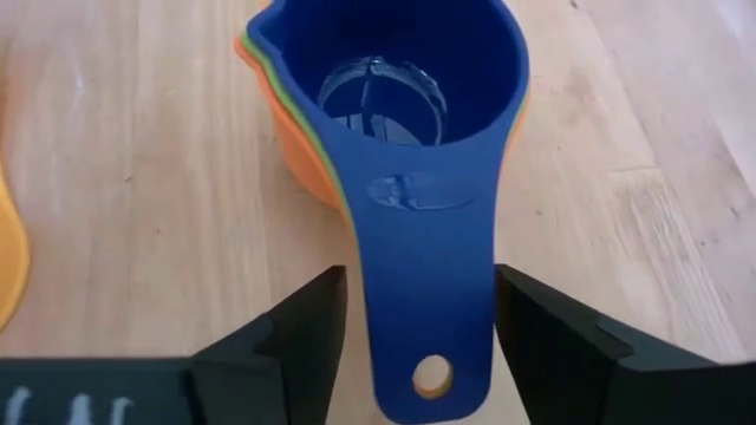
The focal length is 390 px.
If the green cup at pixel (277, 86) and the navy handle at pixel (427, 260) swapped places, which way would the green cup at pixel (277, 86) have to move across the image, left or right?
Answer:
Right
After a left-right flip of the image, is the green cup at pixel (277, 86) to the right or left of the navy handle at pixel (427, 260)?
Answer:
Right
